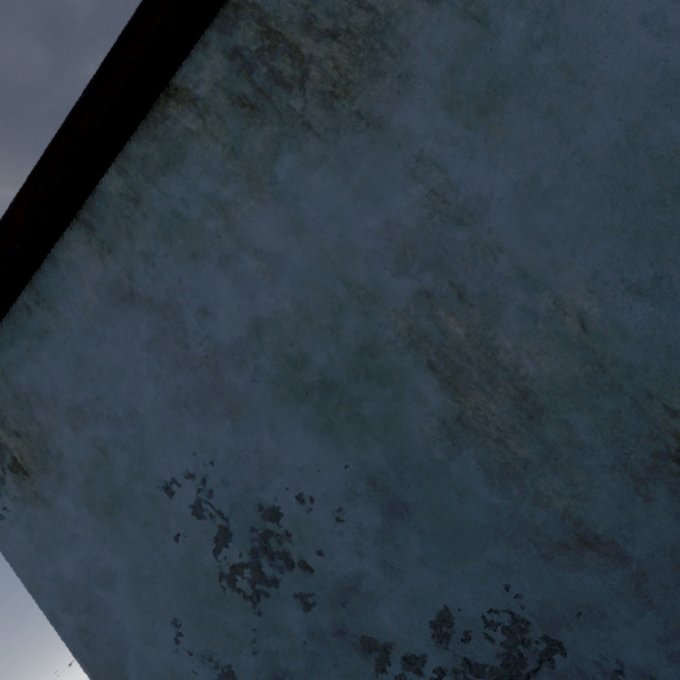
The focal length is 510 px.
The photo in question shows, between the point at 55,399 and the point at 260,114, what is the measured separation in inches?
69.1

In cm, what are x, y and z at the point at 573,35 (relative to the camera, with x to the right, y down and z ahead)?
(80, -104, 175)

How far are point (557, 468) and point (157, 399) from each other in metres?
1.77

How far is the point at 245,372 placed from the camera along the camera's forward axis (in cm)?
226

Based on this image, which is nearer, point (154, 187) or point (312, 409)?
point (312, 409)

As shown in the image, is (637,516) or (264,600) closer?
(637,516)

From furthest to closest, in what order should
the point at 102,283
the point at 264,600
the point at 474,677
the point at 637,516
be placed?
1. the point at 102,283
2. the point at 264,600
3. the point at 474,677
4. the point at 637,516

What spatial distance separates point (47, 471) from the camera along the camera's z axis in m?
2.69

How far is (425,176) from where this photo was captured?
1.94m

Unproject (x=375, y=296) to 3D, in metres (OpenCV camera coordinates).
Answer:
(0.14, -0.18, 2.04)

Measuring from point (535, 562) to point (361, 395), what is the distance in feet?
3.00

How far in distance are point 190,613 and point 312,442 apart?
1098 mm

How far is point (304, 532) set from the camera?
7.29 feet

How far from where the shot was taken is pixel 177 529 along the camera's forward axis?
2443 mm

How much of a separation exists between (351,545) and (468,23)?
2078 millimetres

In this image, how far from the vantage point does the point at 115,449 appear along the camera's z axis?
2.53 meters

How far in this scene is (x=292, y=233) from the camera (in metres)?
2.14

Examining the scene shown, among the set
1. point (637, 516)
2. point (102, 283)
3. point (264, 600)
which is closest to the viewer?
point (637, 516)

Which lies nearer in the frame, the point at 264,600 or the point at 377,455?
the point at 377,455

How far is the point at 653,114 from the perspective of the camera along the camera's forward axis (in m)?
1.68

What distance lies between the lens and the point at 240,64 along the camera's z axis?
7.10ft

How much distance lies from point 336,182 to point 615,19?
43.0 inches

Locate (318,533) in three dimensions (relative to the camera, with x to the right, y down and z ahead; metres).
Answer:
(-0.09, 0.84, 2.20)
